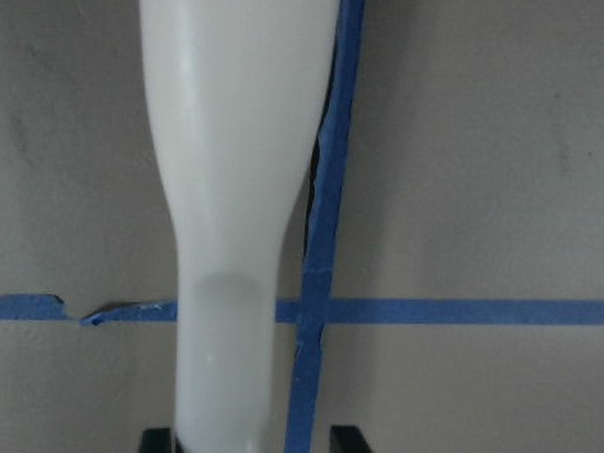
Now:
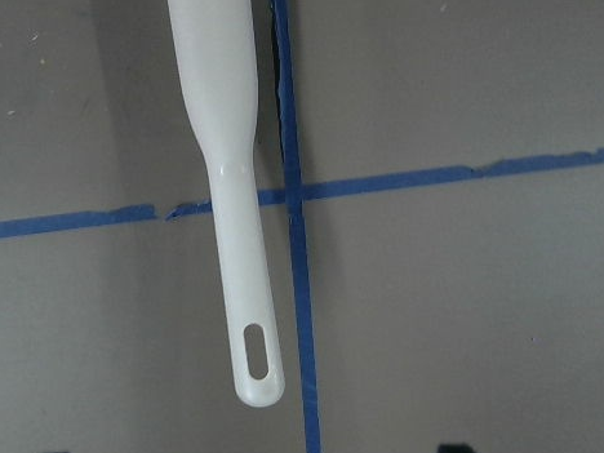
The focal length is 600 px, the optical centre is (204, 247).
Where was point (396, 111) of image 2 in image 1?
[528, 200]
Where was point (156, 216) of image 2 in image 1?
[66, 316]
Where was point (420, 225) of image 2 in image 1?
[512, 380]
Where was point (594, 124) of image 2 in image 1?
out of view
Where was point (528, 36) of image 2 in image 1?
out of view
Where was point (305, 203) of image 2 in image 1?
[329, 327]
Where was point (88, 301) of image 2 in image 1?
out of view
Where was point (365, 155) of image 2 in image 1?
[453, 265]
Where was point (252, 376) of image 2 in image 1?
out of view
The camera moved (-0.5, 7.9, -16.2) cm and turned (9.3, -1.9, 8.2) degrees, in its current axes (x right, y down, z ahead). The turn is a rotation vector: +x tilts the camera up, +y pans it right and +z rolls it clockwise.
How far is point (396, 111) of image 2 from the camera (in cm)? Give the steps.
Match in image 1: (528, 200)
Lens distortion: small
Corrected for the turn = (528, 200) rotated by (-9.3, 1.9, -8.2) degrees = (549, 249)
Disparity in x = 549 - 396 = 153 px
Pixels from centre = 549 - 204 = 345 px
Depth = (focal length · move right - pixels from centre · move ahead) / disparity = (600 · (-0.5) - 345 · (-16.2)) / 153 = (-300 - (-5589)) / 153 = 5289 / 153 = 34.6 cm
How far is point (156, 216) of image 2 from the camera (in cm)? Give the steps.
Match in image 1: (66, 316)
Lens distortion: small
Corrected for the turn = (66, 316) rotated by (-9.3, 1.9, -8.2) degrees = (101, 435)
Disparity in y = 435 - 216 = 219 px
Pixels from centre = 435 - 247 = 188 px
Depth = (focal length · move down - pixels from centre · move ahead) / disparity = (600 · 7.9 - 188 · (-16.2)) / 219 = (4740 - (-3045.6)) / 219 = 7785.6 / 219 = 35.6 cm
